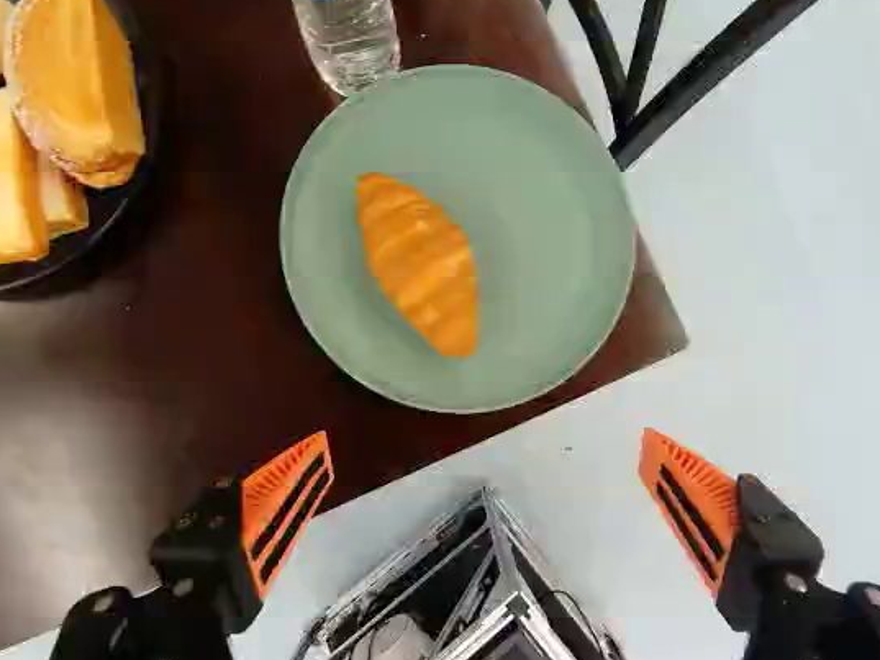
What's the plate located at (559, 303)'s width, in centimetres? 25.7cm
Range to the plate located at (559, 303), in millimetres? 293mm
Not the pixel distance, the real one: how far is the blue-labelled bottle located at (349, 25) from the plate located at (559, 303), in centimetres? 22.3cm
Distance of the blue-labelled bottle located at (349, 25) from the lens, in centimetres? 23.6cm
